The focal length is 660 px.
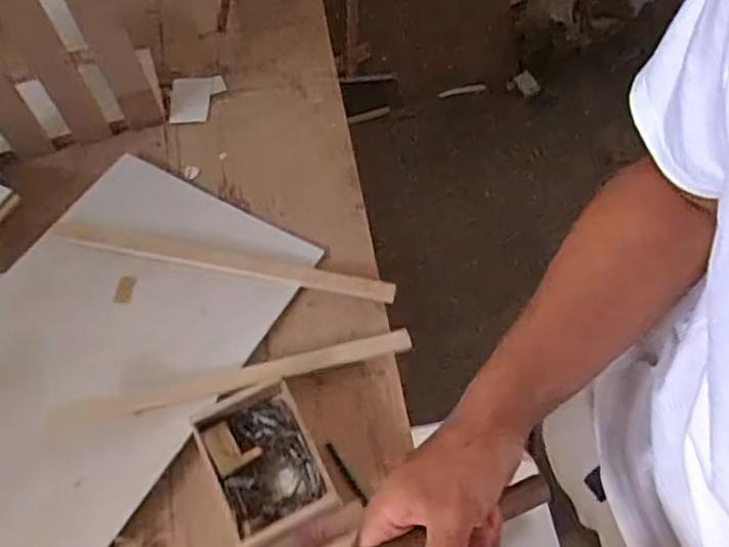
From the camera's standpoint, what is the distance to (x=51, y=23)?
0.805 m

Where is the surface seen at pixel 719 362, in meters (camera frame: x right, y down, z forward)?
(0.179, 0.045, 0.335)

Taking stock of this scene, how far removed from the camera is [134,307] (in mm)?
769

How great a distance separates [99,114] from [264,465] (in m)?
0.532

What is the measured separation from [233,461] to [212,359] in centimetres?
11.9

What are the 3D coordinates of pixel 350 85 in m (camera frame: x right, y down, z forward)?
(-0.035, -0.476, 1.677)

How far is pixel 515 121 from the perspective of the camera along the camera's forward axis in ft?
6.257

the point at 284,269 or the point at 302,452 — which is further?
the point at 284,269

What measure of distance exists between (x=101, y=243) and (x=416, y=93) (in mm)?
1188

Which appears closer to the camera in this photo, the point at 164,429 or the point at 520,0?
the point at 164,429

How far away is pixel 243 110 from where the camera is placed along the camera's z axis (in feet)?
3.100

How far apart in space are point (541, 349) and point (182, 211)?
540mm

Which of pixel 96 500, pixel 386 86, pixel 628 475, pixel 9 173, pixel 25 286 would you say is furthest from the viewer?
pixel 386 86

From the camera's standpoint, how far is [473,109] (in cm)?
188.0

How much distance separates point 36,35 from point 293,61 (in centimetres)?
34.1

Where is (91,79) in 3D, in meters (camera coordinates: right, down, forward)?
(-0.356, -0.253, 0.865)

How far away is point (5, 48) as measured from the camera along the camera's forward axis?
804mm

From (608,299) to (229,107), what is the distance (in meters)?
0.652

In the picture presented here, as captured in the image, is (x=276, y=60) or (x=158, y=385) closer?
(x=158, y=385)

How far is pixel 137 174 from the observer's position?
86.1 cm

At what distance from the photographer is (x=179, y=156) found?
885 mm

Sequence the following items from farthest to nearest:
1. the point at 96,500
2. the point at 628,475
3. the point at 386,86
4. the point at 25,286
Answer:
the point at 386,86 → the point at 25,286 → the point at 96,500 → the point at 628,475

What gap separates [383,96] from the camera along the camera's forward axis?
1.762 m
